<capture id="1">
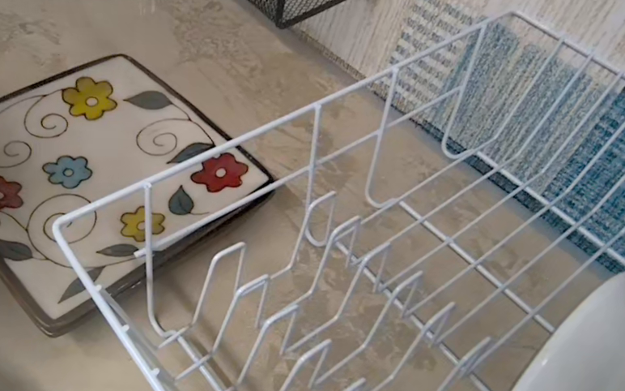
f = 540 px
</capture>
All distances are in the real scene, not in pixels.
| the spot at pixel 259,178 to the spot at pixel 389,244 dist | 12 centimetres |
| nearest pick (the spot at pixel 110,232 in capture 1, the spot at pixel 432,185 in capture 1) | the spot at pixel 110,232 in capture 1 |
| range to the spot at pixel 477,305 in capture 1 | 47 centimetres |
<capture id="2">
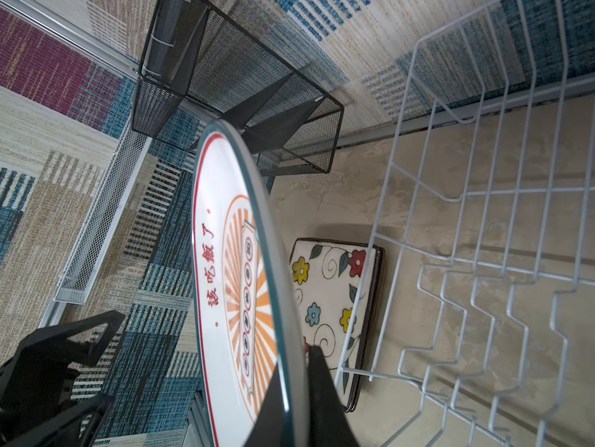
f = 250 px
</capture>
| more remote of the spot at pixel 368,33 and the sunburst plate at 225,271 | the spot at pixel 368,33 |
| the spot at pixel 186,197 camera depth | 72 centimetres |
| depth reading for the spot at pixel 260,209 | 8 centimetres |
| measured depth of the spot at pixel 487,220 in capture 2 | 31 centimetres |
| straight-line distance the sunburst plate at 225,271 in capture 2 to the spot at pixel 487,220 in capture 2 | 31 centimetres |
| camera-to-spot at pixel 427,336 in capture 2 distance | 32 centimetres |
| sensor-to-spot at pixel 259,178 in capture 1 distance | 45 centimetres |
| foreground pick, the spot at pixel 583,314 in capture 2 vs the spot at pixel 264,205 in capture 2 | the spot at pixel 264,205 in capture 2 |
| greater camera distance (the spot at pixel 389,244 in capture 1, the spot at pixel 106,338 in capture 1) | the spot at pixel 389,244 in capture 1 |
